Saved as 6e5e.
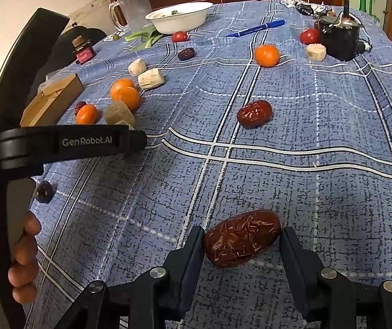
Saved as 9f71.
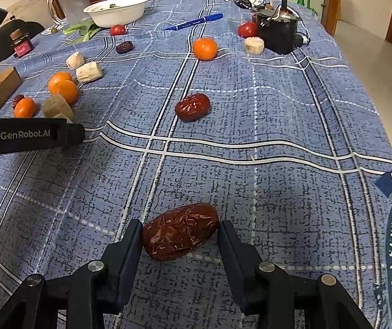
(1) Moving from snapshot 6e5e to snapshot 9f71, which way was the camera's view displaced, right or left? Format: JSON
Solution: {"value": "right"}
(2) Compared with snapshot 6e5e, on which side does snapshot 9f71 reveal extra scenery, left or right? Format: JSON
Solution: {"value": "right"}
